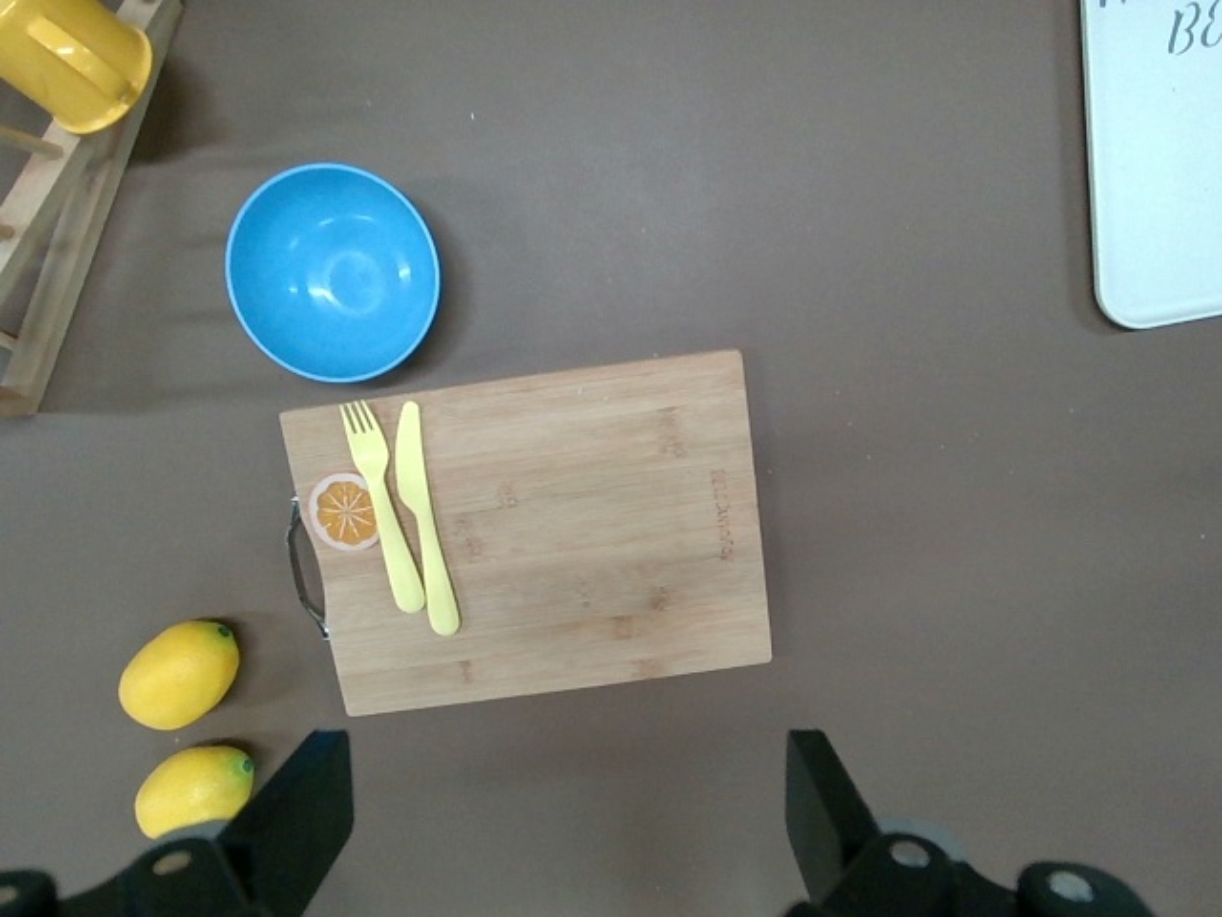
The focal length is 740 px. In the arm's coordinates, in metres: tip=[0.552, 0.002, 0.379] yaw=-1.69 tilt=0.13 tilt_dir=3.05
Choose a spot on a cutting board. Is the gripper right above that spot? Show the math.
Cutting board: pixel (596, 507)
Spot straight below the gripper: (600, 441)
Error right in the image: about -0.003 m
Error up in the image: about -0.048 m
Image right, in the arm's axes = (cos(yaw), sin(yaw)) = (cos(-1.69), sin(-1.69)) = (-0.119, -0.993)
Image up, in the arm's axes = (-sin(yaw), cos(yaw)) = (0.993, -0.119)
Move = error right * image right + error up * image up = -0.003 * (-0.119, -0.993) + (-0.048) * (0.993, -0.119) = (-0.047, 0.009) m
Goal = tip + move = (0.552, 0.002) + (-0.047, 0.009) = (0.505, 0.011) m
Distance to move = sqrt((-0.047)^2 + 0.009^2) = 0.048 m
Lined up (within 0.02 m)? 0.048 >= 0.02, so no
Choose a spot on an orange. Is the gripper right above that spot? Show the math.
Orange: pixel (340, 505)
Spot straight below the gripper: (600, 441)
Error right in the image: about -0.187 m
Error up in the image: about -0.040 m
Image right, in the arm's axes = (cos(yaw), sin(yaw)) = (cos(-1.69), sin(-1.69)) = (-0.119, -0.993)
Image up, in the arm's axes = (-sin(yaw), cos(yaw)) = (0.993, -0.119)
Move = error right * image right + error up * image up = -0.187 * (-0.119, -0.993) + (-0.040) * (0.993, -0.119) = (-0.017, 0.190) m
Goal = tip + move = (0.552, 0.002) + (-0.017, 0.190) = (0.535, 0.192) m
Distance to move = sqrt((-0.017)^2 + 0.190^2) = 0.191 m
Lined up (within 0.02 m)? 0.191 >= 0.02, so no
